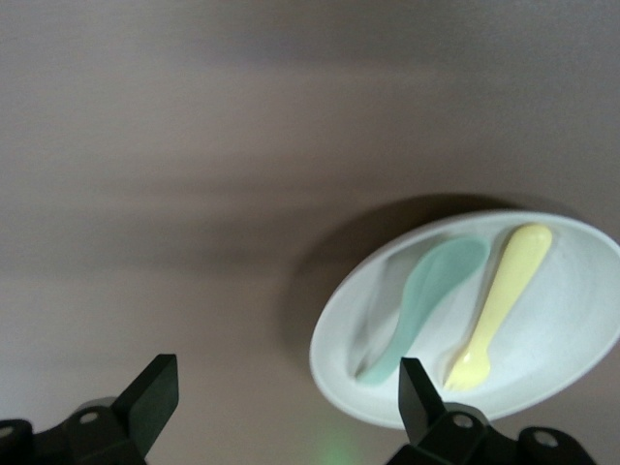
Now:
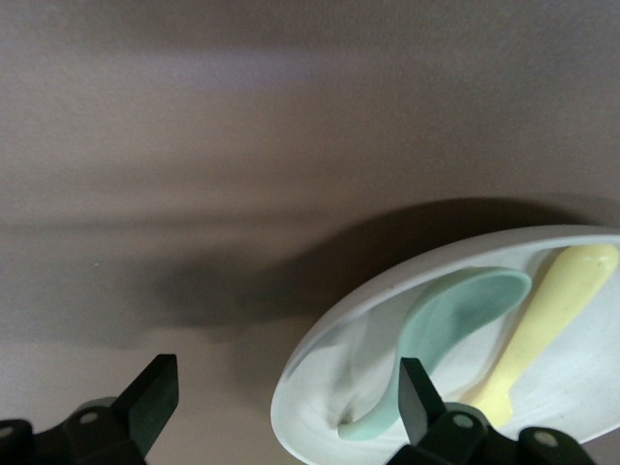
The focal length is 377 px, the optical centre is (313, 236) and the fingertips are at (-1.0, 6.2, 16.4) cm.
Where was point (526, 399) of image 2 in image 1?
[503, 362]
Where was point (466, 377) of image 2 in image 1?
[455, 336]
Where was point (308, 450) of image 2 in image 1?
[336, 391]
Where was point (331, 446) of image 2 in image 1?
[351, 393]
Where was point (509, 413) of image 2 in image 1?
[487, 369]
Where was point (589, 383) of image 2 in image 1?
[549, 349]
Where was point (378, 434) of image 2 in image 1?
[386, 380]
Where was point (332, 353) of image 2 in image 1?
[354, 308]
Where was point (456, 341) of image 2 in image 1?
[443, 296]
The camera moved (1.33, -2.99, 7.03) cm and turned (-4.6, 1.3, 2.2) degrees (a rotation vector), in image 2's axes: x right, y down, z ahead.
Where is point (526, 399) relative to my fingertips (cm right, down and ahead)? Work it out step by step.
Match in image 1: (503, 362)
Lens distortion: small
Corrected for the turn = (503, 362) rotated by (4.6, -1.3, -2.2) degrees = (492, 321)
Shift in y = 321 - 399 = -78 px
Pixels from centre = 321 - 236 = 85 px
Depth = (focal length × move down - pixels from centre × move ahead) / shift = (377 × (-2.99) - 85 × 7.03) / (-78) = (-1127.23 - 597.55) / (-78) = -1724.78 / (-78) = 22.1 cm
Right of the camera ≈ 12.6 cm
Down from the camera ≈ 9.7 cm
Offset = (right, down, depth) - fingertips = (12.6, 9.7, 22.1) - (-1.0, 6.2, 16.4) = (13.6, 3.5, 5.7) cm
Between the fingers? no
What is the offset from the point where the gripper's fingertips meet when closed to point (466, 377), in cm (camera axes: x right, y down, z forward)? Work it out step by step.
Match in image 1: (455, 336)
Lens distortion: small
Corrected for the turn = (455, 336) rotated by (4.6, -1.3, -2.2) degrees = (446, 298)
Shift in y = 298 - 377 = -79 px
Pixels from centre = 298 - 236 = 62 px
Depth = (focal length × move down - pixels from centre × move ahead) / shift = (377 × (-2.99) - 62 × 7.03) / (-79) = (-1127.23 - 435.86) / (-79) = -1563.09 / (-79) = 19.8 cm
Right of the camera = (x - centre x) × depth / focal length = (466 - 313) × 19.8 / 377 = 8.0 cm
Down from the camera = (y - centre y) × depth / focal length = (377 - 236) × 19.8 / 377 = 7.4 cm
Offset = (right, down, depth) - fingertips = (8.0, 7.4, 19.8) - (-1.0, 6.2, 16.4) = (9.0, 1.2, 3.4) cm
Between the fingers? no
